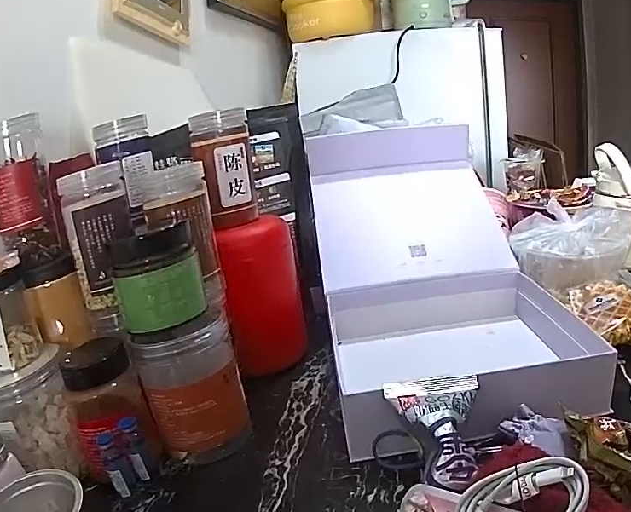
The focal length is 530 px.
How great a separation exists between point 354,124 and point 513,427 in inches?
23.58

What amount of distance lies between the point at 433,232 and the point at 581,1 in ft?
12.551

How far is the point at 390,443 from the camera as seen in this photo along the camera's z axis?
0.365 m

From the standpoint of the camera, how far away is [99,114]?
59.3cm

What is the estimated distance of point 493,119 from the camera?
1219 mm

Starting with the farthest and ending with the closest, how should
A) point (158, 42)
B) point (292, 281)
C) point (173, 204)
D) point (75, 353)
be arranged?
1. point (158, 42)
2. point (292, 281)
3. point (173, 204)
4. point (75, 353)

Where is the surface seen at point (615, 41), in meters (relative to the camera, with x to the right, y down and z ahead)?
(1.933, -1.646, 3.029)

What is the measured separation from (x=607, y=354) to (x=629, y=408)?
6.4 cm

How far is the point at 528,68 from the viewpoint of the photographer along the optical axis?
12.114ft

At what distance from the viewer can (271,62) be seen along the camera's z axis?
4.391 feet

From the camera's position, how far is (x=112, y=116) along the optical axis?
2.035ft

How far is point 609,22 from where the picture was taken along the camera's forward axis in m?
3.067

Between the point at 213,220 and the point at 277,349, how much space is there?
14.6 cm

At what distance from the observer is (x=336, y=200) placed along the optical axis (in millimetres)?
677

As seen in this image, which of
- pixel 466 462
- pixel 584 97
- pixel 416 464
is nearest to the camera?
pixel 466 462

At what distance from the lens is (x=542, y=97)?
3.724 meters

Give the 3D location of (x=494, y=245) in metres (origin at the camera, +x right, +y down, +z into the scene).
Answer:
(0.208, -0.017, 0.591)

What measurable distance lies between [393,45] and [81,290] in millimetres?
1014

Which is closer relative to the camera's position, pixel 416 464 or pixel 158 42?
pixel 416 464

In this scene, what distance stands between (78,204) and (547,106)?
13.220ft

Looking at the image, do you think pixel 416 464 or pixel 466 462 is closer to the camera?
pixel 466 462

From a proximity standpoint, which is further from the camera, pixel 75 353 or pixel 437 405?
pixel 75 353

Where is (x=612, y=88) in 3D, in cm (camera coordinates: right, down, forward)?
(198.7, -132.6, 318.3)
